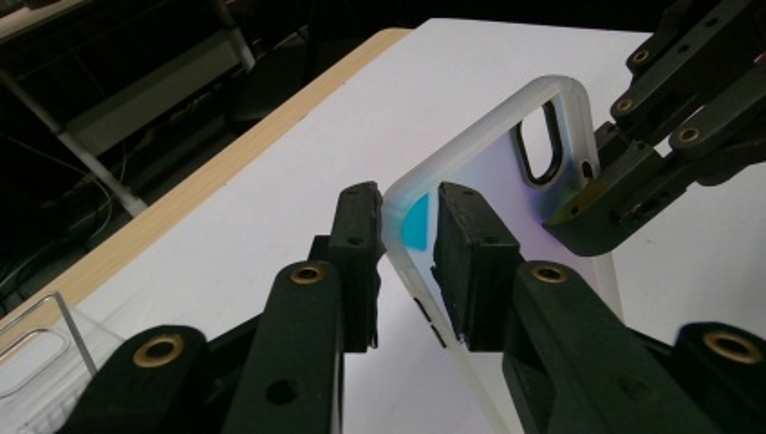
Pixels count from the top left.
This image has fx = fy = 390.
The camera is 24.6 centimetres above the table.
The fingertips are 16.2 centimetres off the table.
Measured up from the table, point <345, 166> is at 0.0 centimetres.
